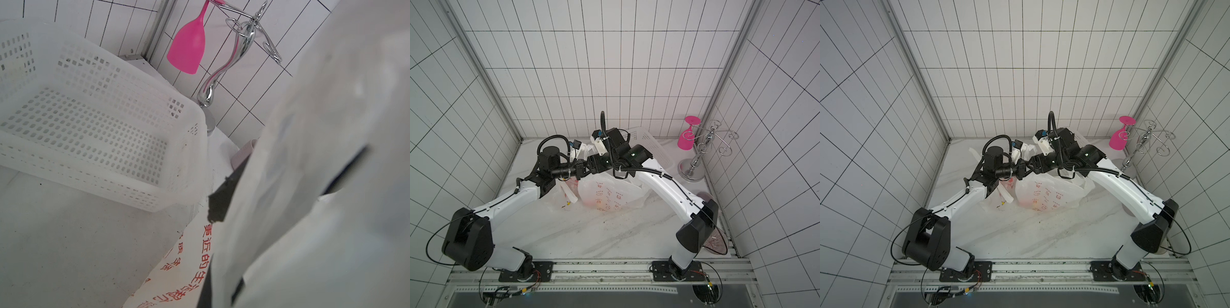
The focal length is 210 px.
the white perforated basket at (70, 116) left/right from fingers: left 274 mm
the white perforated basket at (70, 116) forward offset from the fingertips along the approach axis: 306 mm
